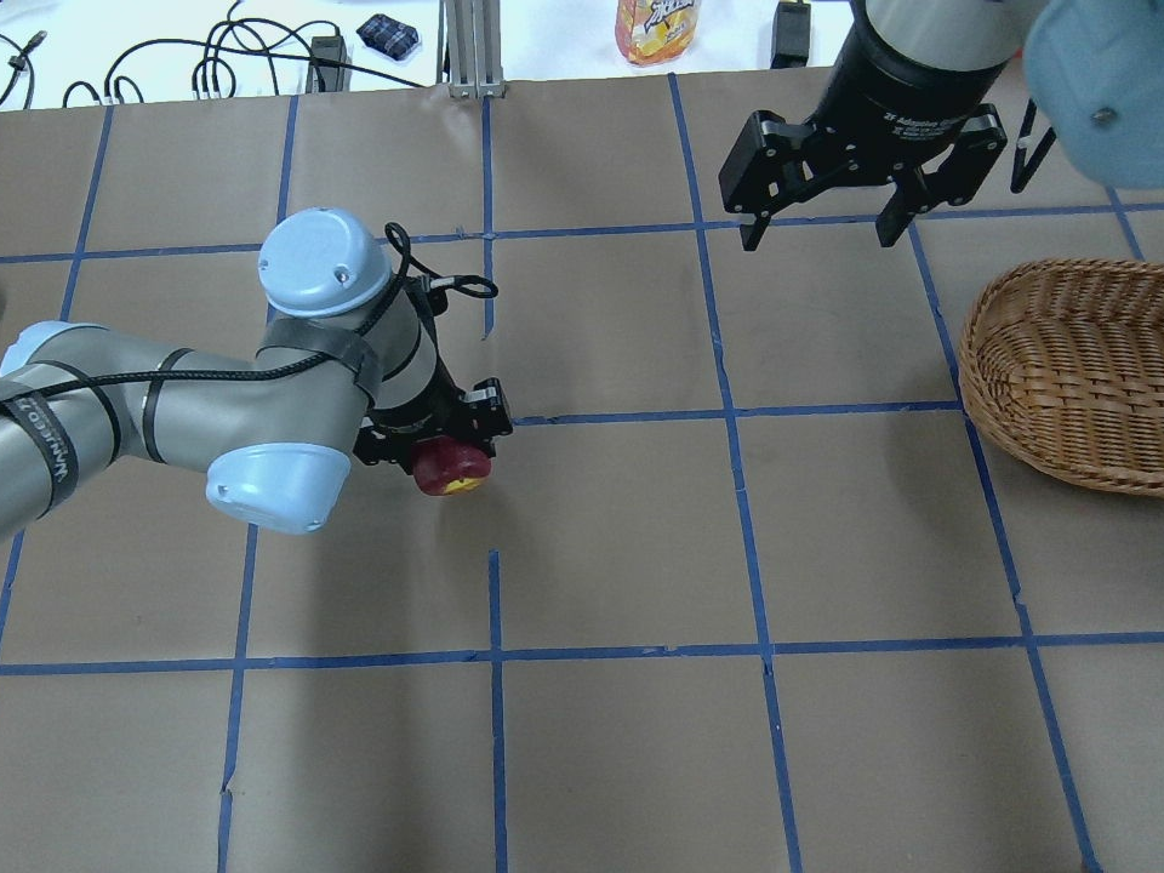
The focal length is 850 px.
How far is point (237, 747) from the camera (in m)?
0.76
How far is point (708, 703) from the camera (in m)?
0.76
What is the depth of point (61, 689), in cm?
79.7
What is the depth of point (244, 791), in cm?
74.7
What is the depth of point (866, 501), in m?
0.83
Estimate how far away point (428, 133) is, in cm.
104.7
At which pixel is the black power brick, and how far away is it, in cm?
(330, 67), 117.8 cm
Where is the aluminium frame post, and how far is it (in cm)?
(469, 43), 99.2 cm
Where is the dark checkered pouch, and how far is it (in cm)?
(388, 35), 120.6 cm
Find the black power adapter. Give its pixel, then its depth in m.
(788, 49), 1.129 m
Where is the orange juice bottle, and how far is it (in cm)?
(648, 32), 114.4 cm
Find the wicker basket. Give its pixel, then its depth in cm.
(1122, 376), 84.6 cm
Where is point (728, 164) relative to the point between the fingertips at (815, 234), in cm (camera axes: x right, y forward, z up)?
-7.7, -6.2, 2.7
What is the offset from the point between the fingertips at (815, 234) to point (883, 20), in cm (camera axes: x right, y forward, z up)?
-3.7, -17.0, 6.0
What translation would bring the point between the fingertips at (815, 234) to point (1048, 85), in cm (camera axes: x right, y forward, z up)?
-3.6, -28.3, -1.7
